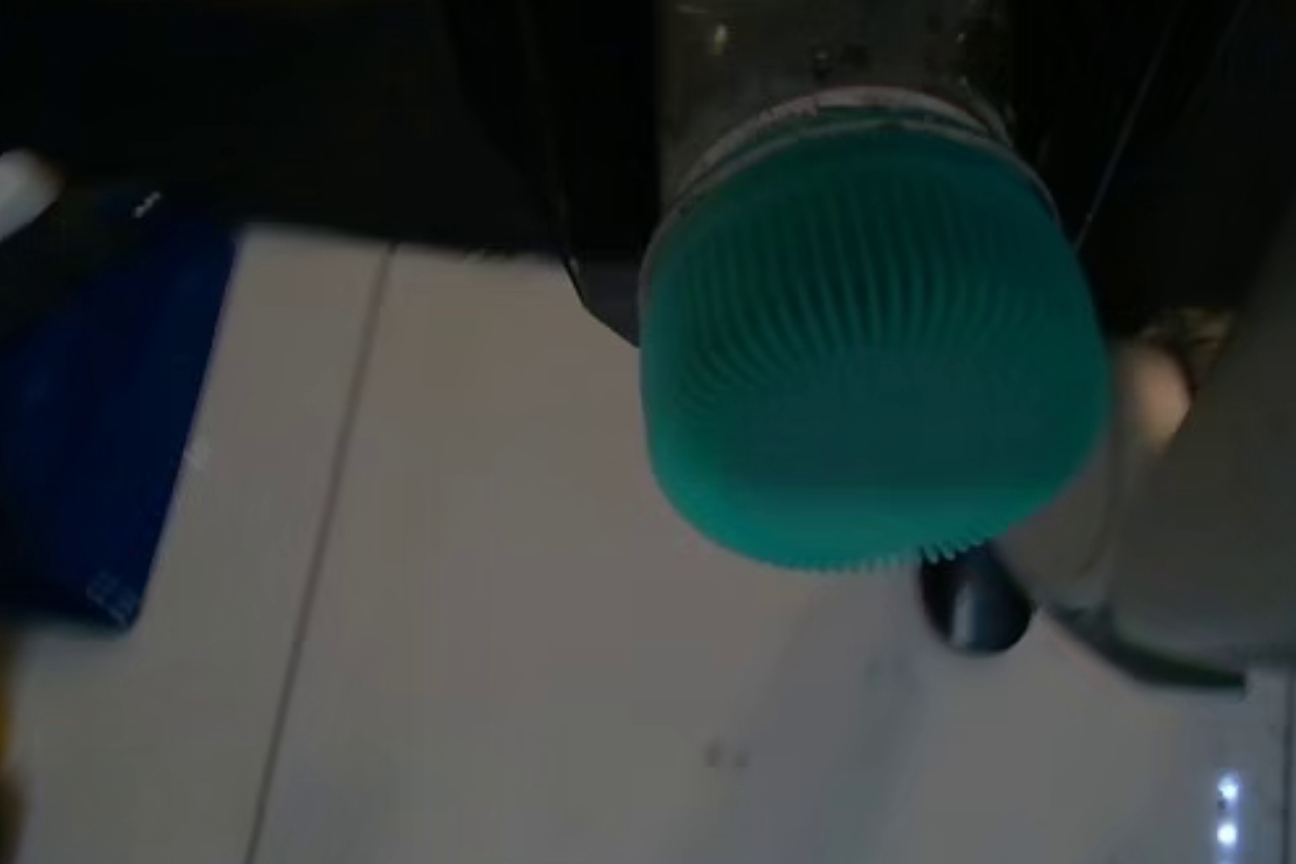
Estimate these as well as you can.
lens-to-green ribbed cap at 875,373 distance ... 62 mm
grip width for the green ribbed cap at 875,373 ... 29 mm
